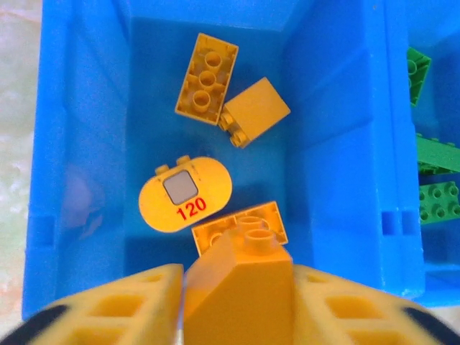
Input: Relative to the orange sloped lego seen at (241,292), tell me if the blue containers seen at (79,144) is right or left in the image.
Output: left
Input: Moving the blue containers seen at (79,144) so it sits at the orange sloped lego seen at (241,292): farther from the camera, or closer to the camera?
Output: closer
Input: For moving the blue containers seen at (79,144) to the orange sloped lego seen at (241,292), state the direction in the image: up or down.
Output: down
